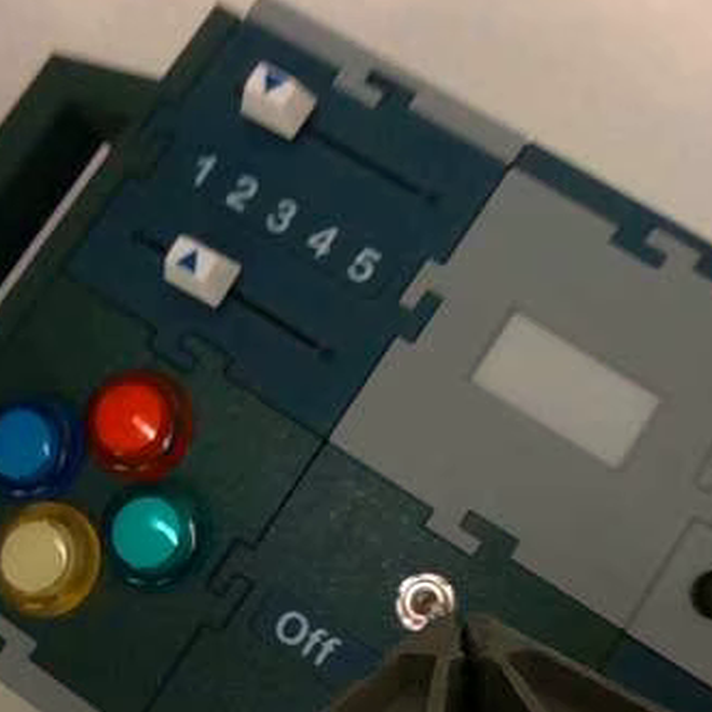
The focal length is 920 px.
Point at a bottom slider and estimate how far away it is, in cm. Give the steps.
Pixel: (195, 270)
Edges: (166, 252), (230, 288)
Size in the image = √((230 − 166)² + (288 − 252)²) = 73 px
Real size ≈ 2.0 cm
Distance = focal length × real size / size in the image = 920 × 2.0 / 73 = 25.2 cm
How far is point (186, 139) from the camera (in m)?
0.282
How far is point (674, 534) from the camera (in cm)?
25.4
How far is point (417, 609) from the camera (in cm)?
25.5
